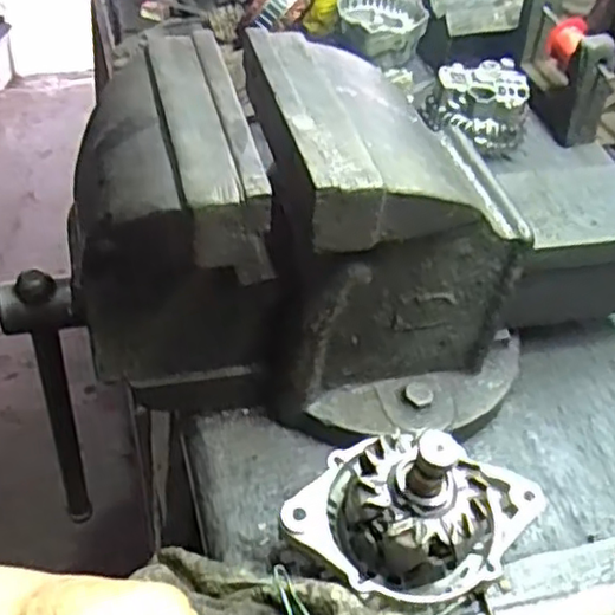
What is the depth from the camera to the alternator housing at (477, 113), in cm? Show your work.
Edge pixels: (420, 108), (529, 108)
Physical size parallel to the image plane ≈ 13.4 cm
Size in the image = 529 − 420 = 109 px
Focal length ≈ 770 px
Depth = focal length × physical size ÷ size in the image = 770 × 13.4 ÷ 109 = 94.7 cm
